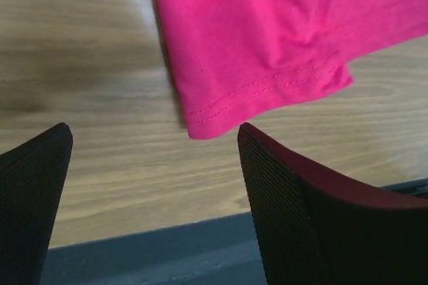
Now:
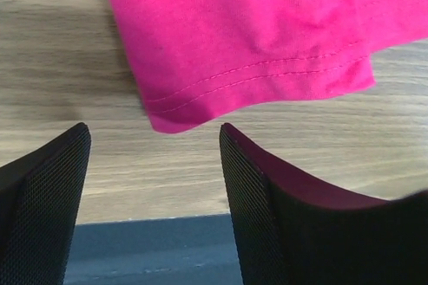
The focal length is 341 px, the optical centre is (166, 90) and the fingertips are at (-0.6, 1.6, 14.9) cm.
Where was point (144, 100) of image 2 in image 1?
[186, 113]
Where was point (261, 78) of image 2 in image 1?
[272, 88]
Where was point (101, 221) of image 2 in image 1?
[138, 231]
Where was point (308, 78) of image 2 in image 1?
[308, 84]
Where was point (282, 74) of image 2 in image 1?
[288, 84]
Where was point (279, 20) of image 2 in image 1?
[282, 43]
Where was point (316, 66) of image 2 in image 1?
[314, 74]
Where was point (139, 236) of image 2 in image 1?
[168, 243]
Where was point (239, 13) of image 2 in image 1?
[255, 40]
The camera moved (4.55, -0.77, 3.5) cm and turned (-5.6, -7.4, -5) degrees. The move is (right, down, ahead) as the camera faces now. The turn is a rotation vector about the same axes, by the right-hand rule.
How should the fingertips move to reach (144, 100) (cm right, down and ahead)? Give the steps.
Same point in image 1: (186, 113)
Lens distortion: small
Without the rotation = (186, 113) rotated by (5.6, 7.4, 5) degrees = (230, 83)
Parallax in x = 230 − 144 = 86 px
Pixels from centre = 230 − 166 = 64 px
Depth = (focal length × move right − pixels from centre × move ahead) / parallax = (341 × 4.55 − 64 × 3.5) / 86 = (1551.55 − 224) / 86 = 1327.55 / 86 = 15.4 cm
Right of the camera = (x − centre x) × depth / focal length = (144 − 166) × 15.4 / 341 = -1.0 cm
Down from the camera = (y − centre y) × depth / focal length = (100 − 90) × 15.4 / 341 = 0.5 cm
Offset = (right, down, depth) − fingertips = (-1.0, 0.5, 15.4) − (-0.6, 1.6, 14.9) = (-0.4, -1.1, 0.5) cm
Would the fingertips close on that exact spot? maybe
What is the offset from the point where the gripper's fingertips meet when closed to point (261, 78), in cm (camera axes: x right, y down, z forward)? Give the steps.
Same point in image 1: (272, 88)
Lens distortion: small
Without the rotation = (272, 88) rotated by (5.6, 7.4, 5) degrees = (324, 65)
Parallax in x = 324 − 261 = 63 px
Pixels from centre = 324 − 166 = 158 px
Depth = (focal length × move right − pixels from centre × move ahead) / parallax = (341 × 4.55 − 158 × 3.5) / 63 = (1551.55 − 553) / 63 = 998.55 / 63 = 15.8 cm
Right of the camera = (x − centre x) × depth / focal length = (261 − 166) × 15.8 / 341 = 4.4 cm
Down from the camera = (y − centre y) × depth / focal length = (78 − 90) × 15.8 / 341 = -0.6 cm
Offset = (right, down, depth) − fingertips = (4.4, -0.6, 15.8) − (-0.6, 1.6, 14.9) = (5.0, -2.2, 0.9) cm
Would the fingertips close on that exact spot? no
